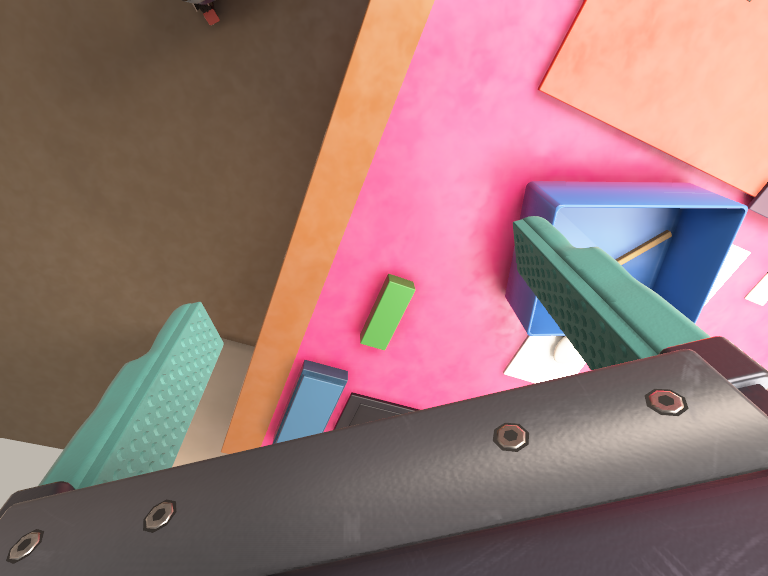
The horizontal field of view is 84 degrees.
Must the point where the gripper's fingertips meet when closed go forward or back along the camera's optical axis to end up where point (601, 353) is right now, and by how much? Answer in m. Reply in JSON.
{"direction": "back", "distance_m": 0.056}

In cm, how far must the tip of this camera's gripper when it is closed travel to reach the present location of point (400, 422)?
9.1

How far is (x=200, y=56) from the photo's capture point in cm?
123.8

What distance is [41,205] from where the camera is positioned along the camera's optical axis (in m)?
1.415

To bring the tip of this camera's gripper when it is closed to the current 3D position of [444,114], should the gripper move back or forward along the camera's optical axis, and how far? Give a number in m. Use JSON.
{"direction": "forward", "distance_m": 0.473}

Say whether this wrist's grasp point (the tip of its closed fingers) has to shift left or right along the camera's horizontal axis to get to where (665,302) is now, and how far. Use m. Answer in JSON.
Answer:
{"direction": "right", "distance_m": 0.069}

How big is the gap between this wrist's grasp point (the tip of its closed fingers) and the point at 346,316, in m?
0.639

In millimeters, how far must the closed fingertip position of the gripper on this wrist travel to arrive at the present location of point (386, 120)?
531

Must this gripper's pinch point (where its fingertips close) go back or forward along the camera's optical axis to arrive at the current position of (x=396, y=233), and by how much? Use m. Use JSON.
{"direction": "forward", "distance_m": 0.560}

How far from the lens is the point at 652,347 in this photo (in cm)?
8.2

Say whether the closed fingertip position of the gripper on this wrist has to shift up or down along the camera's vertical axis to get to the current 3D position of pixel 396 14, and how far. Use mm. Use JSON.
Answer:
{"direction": "up", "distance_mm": 358}

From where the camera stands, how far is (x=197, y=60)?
1.242 meters

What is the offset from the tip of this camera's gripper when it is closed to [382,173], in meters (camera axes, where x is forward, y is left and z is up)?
(0.509, -0.006, 0.176)

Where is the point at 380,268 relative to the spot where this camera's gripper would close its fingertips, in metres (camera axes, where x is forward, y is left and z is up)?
(0.590, -0.002, 0.033)

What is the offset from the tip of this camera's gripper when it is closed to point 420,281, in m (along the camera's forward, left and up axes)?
(0.608, -0.073, 0.011)

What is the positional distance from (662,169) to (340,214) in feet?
1.723

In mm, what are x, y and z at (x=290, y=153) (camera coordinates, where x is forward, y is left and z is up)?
(1389, 304, 437)

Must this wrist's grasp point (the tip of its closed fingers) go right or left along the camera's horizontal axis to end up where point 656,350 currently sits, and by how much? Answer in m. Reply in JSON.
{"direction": "right", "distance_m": 0.060}

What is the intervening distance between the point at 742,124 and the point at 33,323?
2.158 m

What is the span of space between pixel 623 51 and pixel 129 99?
1314 millimetres
